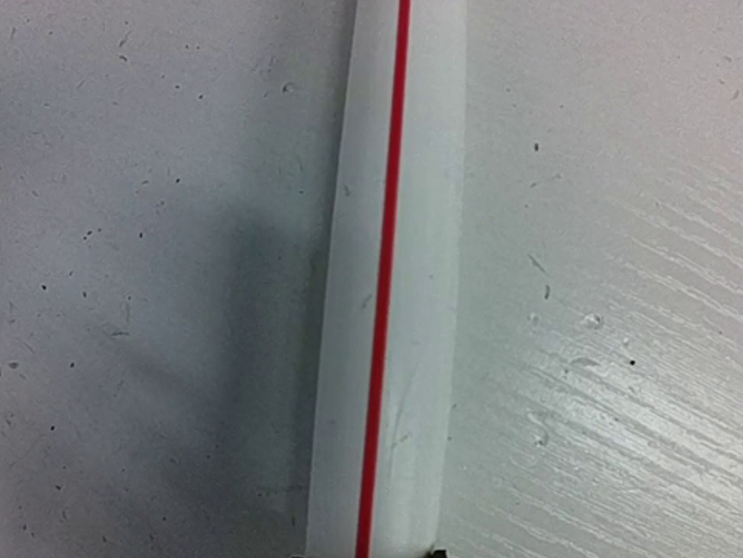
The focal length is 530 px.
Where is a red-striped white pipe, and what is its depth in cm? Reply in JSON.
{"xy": [390, 309], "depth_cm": 10.8}
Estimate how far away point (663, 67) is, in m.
0.11
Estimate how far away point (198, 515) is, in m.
0.11
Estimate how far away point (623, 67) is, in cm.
11.0
